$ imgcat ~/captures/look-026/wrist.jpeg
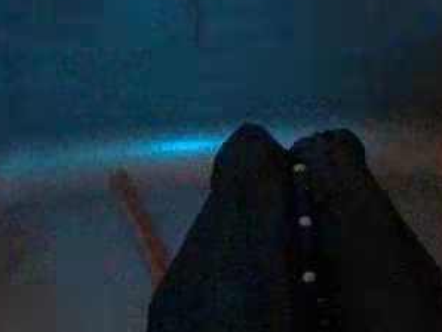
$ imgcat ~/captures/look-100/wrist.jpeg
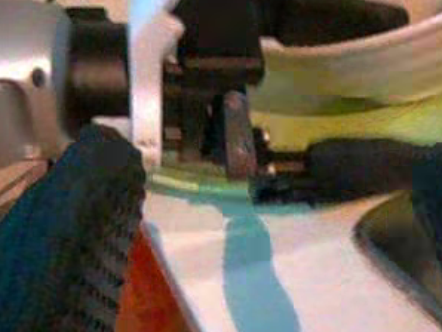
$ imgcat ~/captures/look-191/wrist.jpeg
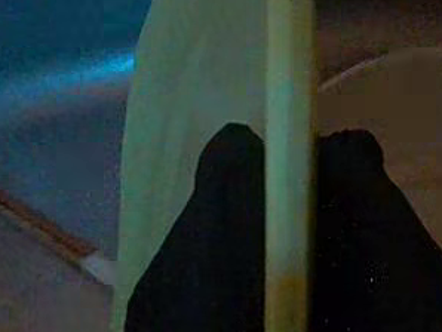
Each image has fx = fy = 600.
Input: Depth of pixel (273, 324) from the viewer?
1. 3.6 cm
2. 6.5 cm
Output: 2
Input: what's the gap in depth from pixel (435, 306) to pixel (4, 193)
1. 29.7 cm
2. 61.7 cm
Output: 1
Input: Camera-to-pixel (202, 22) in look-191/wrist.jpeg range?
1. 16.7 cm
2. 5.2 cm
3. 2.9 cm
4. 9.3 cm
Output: 1
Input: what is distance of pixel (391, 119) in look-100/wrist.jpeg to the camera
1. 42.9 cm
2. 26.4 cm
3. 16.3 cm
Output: 2
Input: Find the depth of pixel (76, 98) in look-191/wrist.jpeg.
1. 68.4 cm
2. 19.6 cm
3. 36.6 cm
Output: 3
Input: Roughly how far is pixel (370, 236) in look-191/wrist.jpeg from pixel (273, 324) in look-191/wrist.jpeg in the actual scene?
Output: 1.4 cm.
